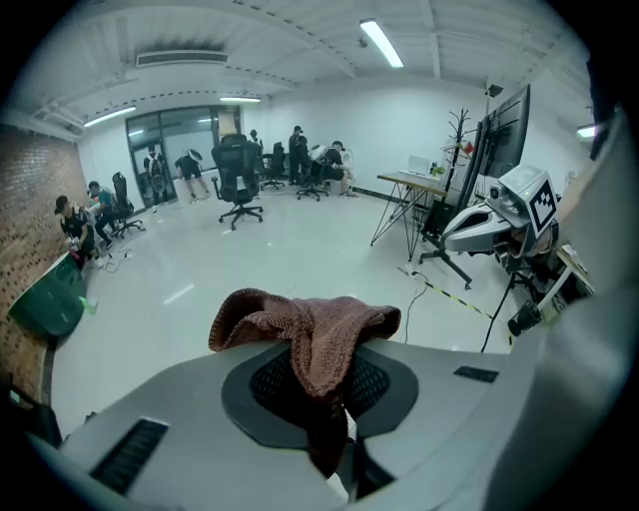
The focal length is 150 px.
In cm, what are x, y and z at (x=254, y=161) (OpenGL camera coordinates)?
(-72.2, 105.6, -156.6)

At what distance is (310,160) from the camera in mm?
2503

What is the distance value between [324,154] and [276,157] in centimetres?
154.8

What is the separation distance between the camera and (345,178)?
314.1 cm

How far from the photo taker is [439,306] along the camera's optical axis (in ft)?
3.133

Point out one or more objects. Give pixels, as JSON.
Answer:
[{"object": "cloth", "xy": [313, 339]}]

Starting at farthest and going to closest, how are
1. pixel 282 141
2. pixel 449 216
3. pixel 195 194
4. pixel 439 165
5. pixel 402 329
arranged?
pixel 282 141
pixel 195 194
pixel 439 165
pixel 449 216
pixel 402 329

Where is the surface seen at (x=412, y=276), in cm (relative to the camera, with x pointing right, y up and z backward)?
(90.3, -25.0, -123.5)

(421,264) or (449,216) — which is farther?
(449,216)

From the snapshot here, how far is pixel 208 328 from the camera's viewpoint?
78.9cm

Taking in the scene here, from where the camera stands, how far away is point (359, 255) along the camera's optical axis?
147.6cm

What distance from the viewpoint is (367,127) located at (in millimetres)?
2651

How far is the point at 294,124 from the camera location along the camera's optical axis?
3634 mm

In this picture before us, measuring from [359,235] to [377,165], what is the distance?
2.215 meters

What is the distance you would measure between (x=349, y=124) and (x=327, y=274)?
356.6 centimetres

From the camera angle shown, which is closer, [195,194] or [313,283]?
[313,283]

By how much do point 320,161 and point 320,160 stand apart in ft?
0.074

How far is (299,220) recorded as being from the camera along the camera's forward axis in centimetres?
211.1
